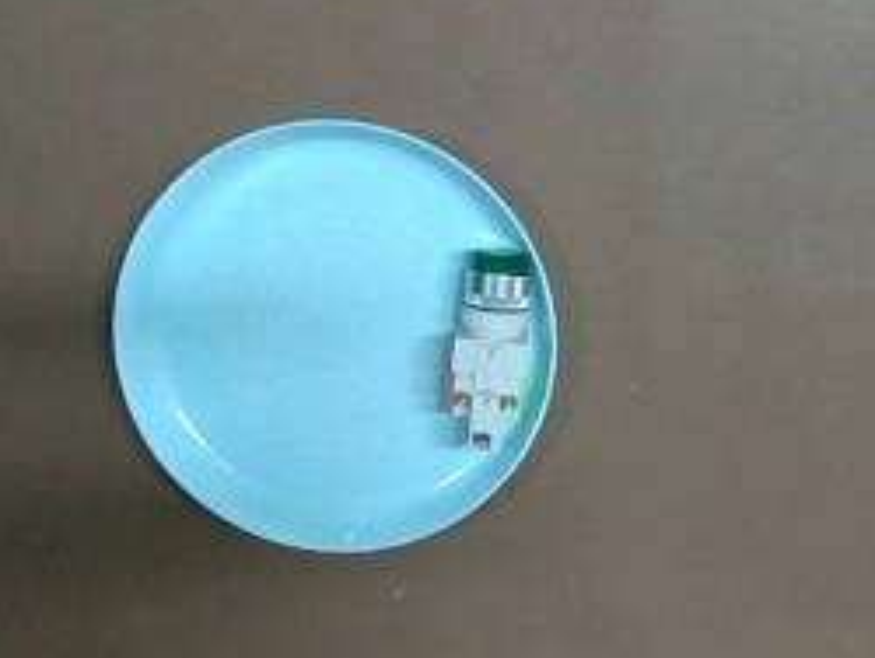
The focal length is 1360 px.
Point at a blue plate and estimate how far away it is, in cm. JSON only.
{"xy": [288, 295], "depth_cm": 57.9}
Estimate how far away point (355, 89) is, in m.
0.565
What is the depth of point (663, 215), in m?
0.576
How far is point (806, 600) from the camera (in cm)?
60.9
